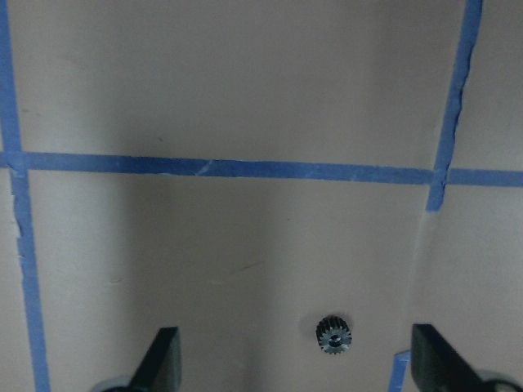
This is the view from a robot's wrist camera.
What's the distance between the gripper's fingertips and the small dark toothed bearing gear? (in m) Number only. 0.091
